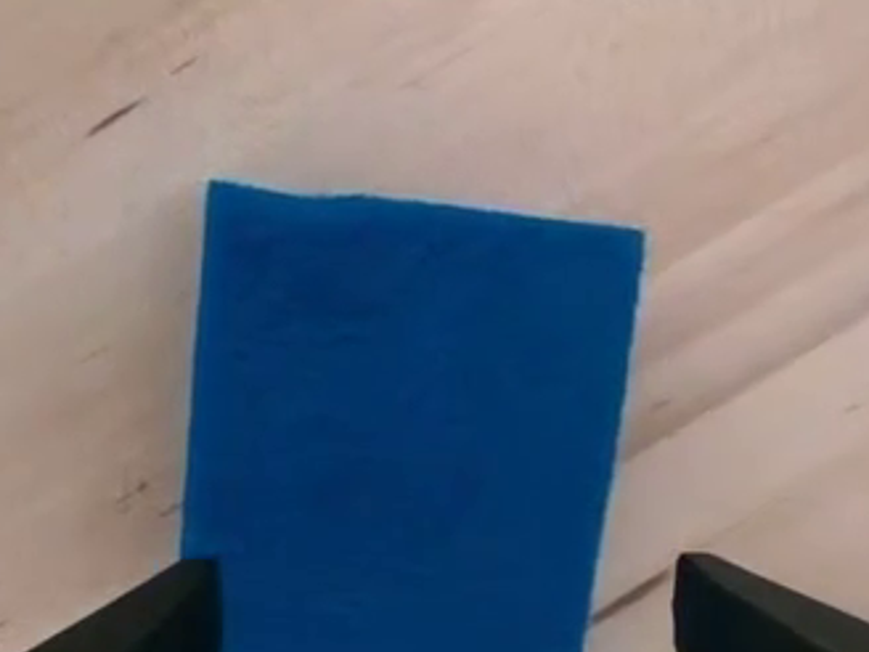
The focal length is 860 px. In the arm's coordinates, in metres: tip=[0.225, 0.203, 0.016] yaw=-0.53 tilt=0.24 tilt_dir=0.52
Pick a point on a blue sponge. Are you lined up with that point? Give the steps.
Blue sponge: pixel (414, 345)
Spot straight below the gripper: (428, 557)
Offset right in the image: about -0.003 m
Offset up in the image: about 0.032 m
Image right, in the arm's axes = (cos(yaw), sin(yaw)) = (cos(-0.53), sin(-0.53)) = (0.863, -0.506)
Image up, in the arm's axes = (-sin(yaw), cos(yaw)) = (0.506, 0.863)
Move = offset right * image right + offset up * image up = -0.003 * (0.863, -0.506) + 0.032 * (0.506, 0.863) = (0.014, 0.029) m
New position = tip + move = (0.225, 0.203) + (0.014, 0.029) = (0.239, 0.232) m
Distance to move = sqrt(0.014^2 + 0.029^2) = 0.032 m
Lined up (within 0.02 m)? 0.032 >= 0.02, so no
